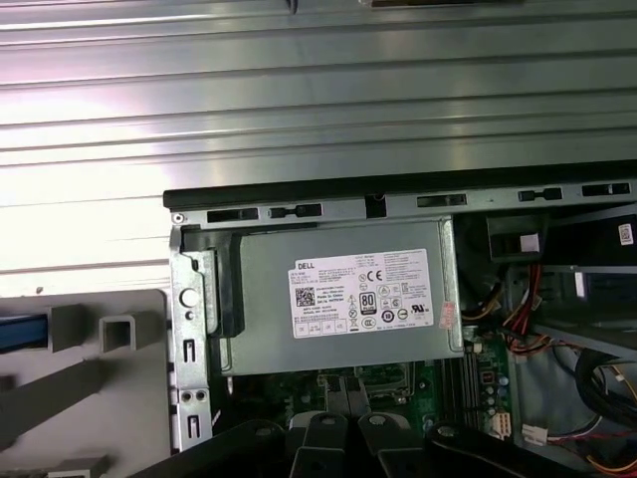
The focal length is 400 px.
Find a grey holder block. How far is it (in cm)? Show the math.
Position in the image: (133, 331)
Endpoints: (100, 334), (157, 329)
Apparent size = √((157 - 100)² + (334 - 329)²) = 57 px
Actual size ≈ 4.8 cm
Distance = focal length · actual size / apparent size = 400 · 4.8 / 57 = 33.7 cm
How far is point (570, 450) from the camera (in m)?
0.358
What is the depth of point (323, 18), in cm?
38.9
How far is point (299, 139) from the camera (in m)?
0.382
